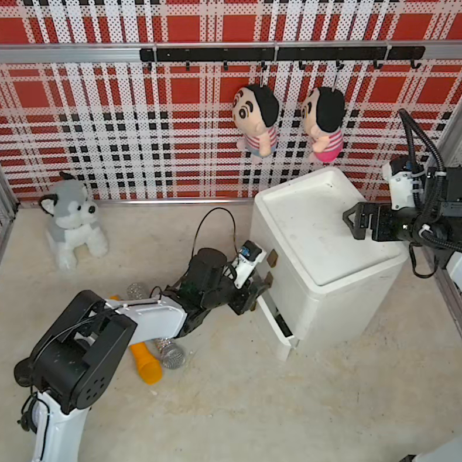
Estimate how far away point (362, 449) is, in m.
0.827
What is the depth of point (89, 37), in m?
0.903
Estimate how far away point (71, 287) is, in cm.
107.7
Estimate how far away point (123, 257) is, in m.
1.116
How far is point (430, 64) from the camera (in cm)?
96.2
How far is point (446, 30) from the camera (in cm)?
90.2
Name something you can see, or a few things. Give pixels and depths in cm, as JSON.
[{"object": "blue-shorts plush doll", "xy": [256, 108], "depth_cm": 93.0}, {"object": "grey white husky plush", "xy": [70, 231], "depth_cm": 102.7}, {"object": "pink-dressed plush doll", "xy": [322, 111], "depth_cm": 93.7}]
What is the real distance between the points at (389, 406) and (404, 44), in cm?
74.8
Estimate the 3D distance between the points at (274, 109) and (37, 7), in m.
0.533
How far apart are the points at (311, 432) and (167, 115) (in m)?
0.787
